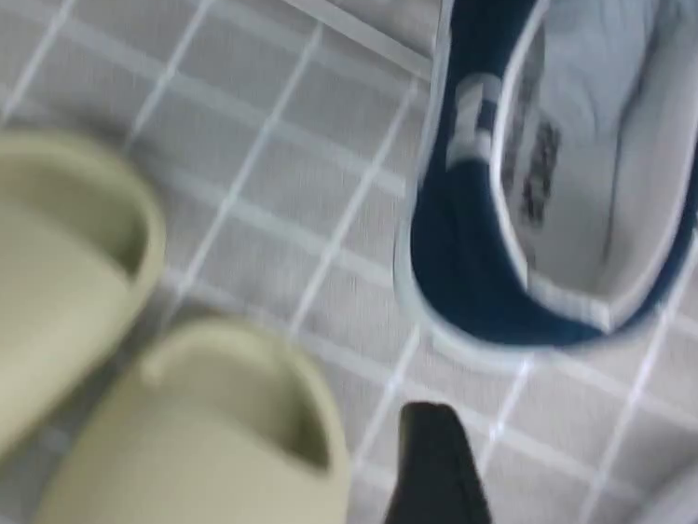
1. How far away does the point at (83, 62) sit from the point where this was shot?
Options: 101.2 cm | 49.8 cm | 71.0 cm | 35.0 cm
35.0 cm
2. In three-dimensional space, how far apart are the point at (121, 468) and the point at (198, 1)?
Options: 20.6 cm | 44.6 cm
20.6 cm
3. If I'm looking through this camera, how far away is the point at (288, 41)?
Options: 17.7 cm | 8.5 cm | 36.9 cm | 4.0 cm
36.9 cm
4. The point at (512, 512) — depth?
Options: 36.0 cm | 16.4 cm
36.0 cm
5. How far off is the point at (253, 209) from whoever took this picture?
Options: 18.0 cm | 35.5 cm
35.5 cm
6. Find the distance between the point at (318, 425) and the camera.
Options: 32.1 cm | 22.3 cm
32.1 cm
